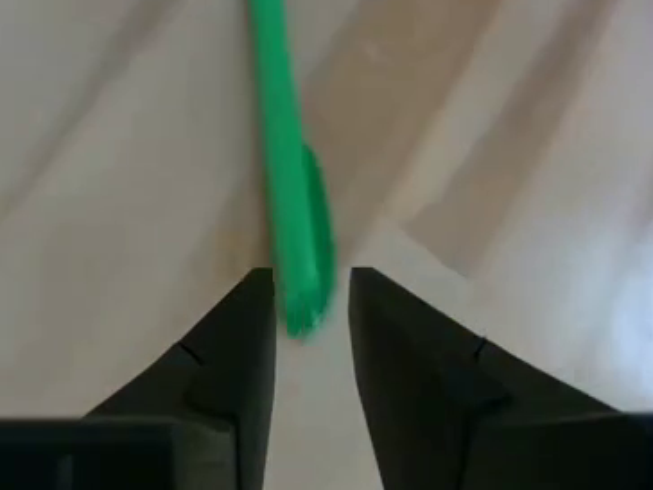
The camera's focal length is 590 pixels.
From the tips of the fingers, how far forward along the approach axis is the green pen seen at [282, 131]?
7.0cm in the pointing direction.

